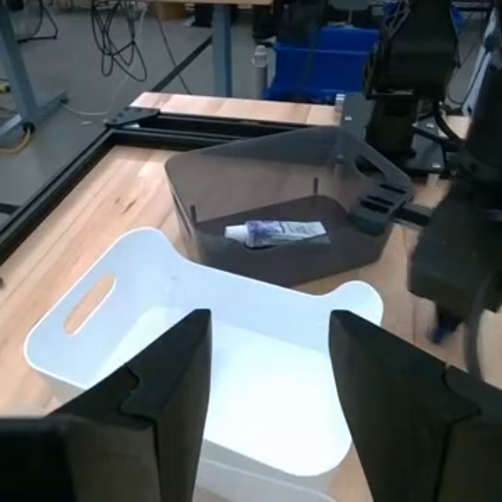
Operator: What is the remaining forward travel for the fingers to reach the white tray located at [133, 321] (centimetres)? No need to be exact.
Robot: 23 cm.
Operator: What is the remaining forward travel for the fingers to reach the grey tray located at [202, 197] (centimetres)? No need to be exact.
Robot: 36 cm.
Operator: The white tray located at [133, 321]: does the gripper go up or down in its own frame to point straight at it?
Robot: Down.
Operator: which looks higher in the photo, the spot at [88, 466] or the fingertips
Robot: The fingertips.
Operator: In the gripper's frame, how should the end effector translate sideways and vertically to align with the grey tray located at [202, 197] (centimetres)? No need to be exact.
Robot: 4 cm left, 5 cm down.
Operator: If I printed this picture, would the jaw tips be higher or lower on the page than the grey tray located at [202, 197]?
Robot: Lower.
